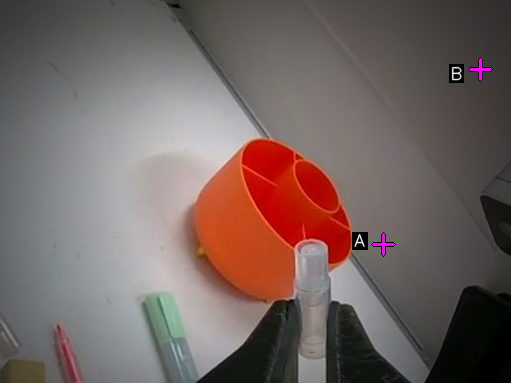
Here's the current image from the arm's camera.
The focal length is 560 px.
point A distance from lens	793 millimetres
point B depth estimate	697 millimetres
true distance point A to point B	274 millimetres
